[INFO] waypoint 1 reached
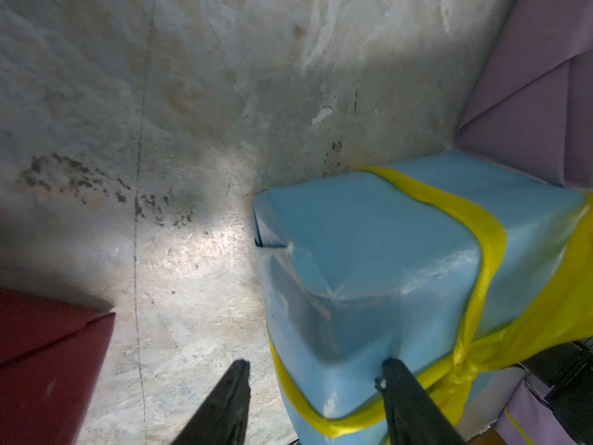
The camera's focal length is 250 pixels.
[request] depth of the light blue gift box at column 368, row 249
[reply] 8.2 centimetres
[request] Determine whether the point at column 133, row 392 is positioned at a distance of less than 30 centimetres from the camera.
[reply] yep
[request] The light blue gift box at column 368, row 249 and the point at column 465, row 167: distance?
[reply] 9.4 centimetres
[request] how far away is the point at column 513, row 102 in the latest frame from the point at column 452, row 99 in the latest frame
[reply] 3.1 centimetres
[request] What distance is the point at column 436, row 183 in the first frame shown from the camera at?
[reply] 11.8 centimetres
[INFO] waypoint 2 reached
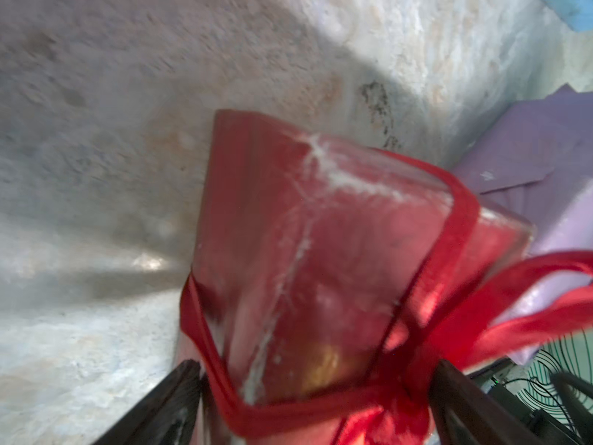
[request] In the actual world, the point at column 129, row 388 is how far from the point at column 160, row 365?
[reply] 1.7 centimetres
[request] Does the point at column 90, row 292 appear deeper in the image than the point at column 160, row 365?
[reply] nope
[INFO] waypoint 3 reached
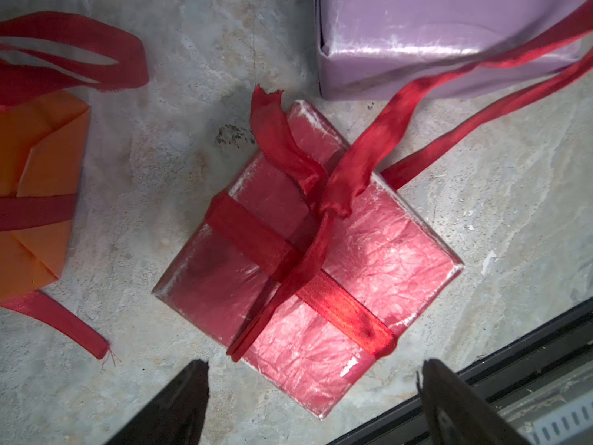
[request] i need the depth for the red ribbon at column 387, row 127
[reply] 13.2 centimetres
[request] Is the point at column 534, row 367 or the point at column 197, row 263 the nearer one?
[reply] the point at column 197, row 263
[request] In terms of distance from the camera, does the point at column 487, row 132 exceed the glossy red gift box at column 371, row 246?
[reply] yep
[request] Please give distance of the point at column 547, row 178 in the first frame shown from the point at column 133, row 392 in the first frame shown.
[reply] 25.7 centimetres
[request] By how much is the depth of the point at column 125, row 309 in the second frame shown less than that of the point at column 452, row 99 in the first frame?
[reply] 3.1 centimetres
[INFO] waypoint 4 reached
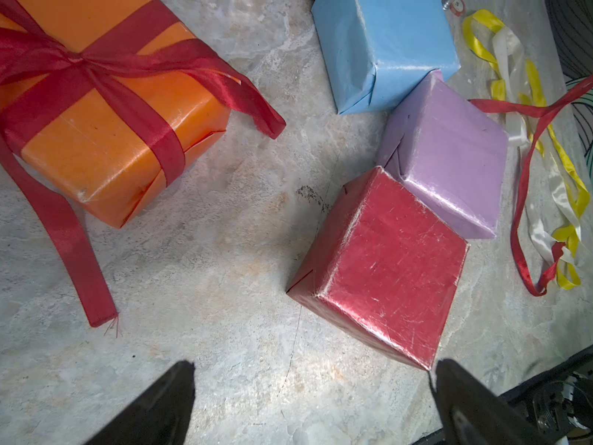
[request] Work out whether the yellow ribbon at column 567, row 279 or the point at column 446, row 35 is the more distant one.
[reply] the yellow ribbon at column 567, row 279
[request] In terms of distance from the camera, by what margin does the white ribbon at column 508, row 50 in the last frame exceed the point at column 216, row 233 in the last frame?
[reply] 17.7 centimetres
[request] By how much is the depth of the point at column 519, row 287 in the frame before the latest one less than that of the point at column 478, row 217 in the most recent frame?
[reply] 3.5 centimetres
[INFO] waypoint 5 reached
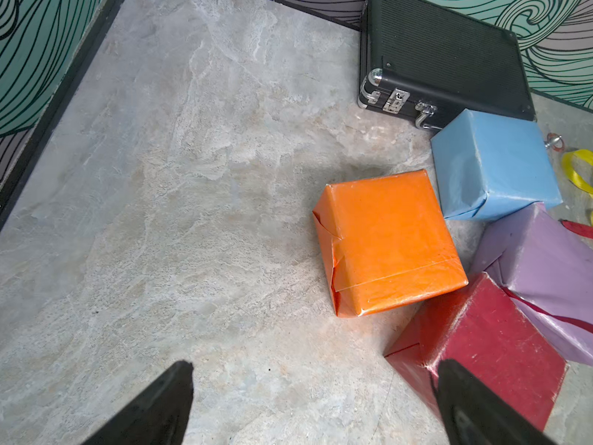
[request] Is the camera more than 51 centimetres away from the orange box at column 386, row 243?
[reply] nope
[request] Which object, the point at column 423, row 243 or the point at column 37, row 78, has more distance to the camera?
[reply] the point at column 37, row 78
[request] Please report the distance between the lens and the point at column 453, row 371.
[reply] 8.0 centimetres
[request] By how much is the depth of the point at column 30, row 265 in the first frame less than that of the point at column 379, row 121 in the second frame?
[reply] 3.2 centimetres
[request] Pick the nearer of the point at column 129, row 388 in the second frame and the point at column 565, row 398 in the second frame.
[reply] the point at column 129, row 388 in the second frame
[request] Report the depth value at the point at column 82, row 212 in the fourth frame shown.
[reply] 22.4 centimetres
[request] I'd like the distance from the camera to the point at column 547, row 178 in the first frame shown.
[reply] 11.3 centimetres
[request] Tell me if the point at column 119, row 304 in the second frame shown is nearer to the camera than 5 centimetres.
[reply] nope
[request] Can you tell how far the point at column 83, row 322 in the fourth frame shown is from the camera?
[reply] 21.3 centimetres
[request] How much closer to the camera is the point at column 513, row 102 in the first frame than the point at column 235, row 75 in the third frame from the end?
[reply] 7.1 centimetres
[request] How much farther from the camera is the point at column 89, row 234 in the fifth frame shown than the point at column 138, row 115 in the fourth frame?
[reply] 12.0 centimetres
